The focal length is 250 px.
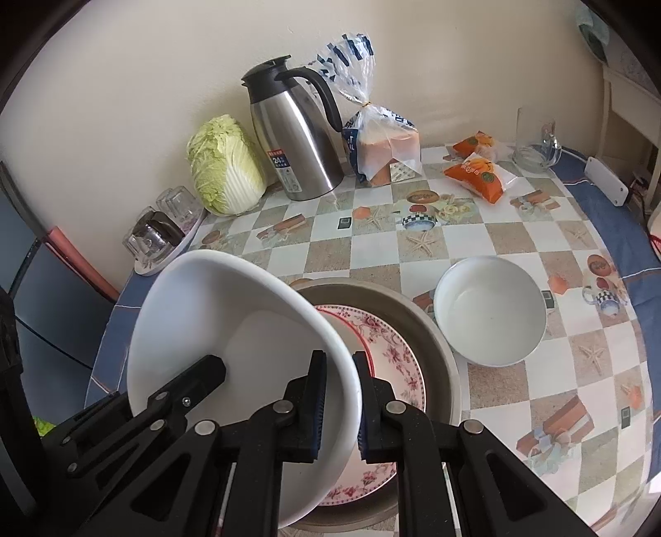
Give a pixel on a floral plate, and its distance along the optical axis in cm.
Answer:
(392, 356), 21.1 cm

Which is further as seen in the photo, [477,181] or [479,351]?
[477,181]

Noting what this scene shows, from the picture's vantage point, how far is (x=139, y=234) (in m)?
0.467

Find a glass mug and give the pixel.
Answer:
(533, 144)

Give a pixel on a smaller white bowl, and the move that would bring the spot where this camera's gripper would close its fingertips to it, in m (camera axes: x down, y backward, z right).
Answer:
[491,310], offset (-0.017, -0.096, 0.161)

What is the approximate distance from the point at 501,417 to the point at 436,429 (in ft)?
0.609

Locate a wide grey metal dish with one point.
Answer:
(429, 325)

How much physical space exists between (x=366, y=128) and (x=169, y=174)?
57.9 cm

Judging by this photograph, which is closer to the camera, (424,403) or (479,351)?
(424,403)

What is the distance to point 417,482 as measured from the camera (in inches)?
1.80

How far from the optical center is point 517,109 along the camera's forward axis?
0.334 m

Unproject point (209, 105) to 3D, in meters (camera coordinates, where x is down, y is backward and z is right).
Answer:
(-0.424, -0.412, -0.288)

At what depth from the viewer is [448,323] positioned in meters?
0.224

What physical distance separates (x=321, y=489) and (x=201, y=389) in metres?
0.086

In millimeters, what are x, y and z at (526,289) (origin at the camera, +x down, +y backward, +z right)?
(-1, -199, 189)

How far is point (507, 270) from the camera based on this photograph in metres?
0.214

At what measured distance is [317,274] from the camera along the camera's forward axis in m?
0.348

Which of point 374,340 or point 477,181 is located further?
point 477,181

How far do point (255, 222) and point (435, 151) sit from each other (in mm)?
401

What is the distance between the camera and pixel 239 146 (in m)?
0.392

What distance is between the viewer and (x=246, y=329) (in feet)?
0.461
